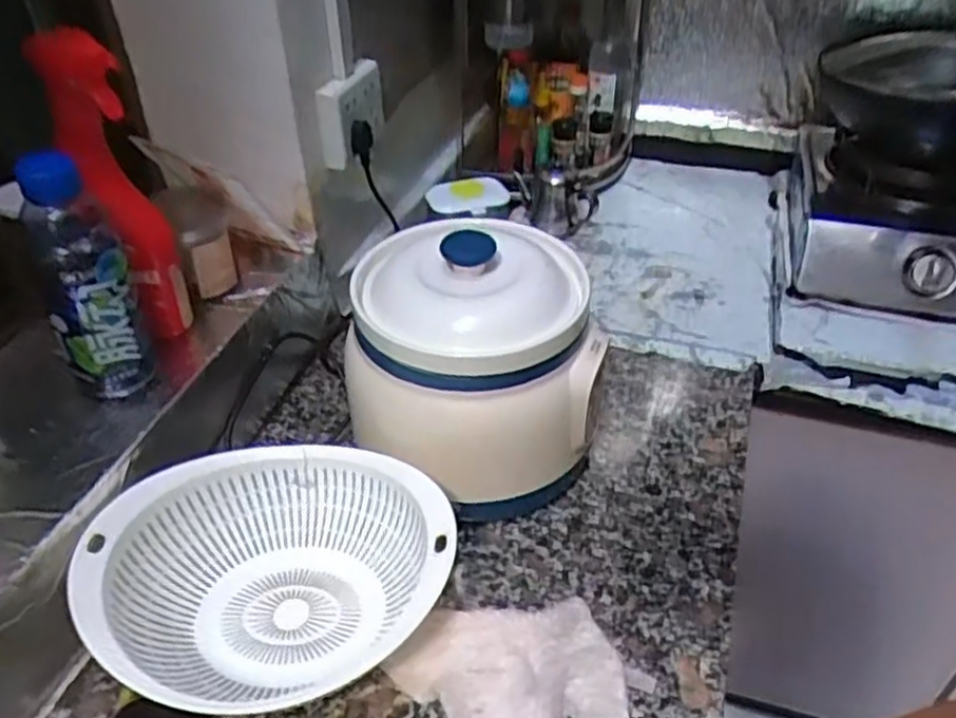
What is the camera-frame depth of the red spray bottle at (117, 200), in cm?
64.8
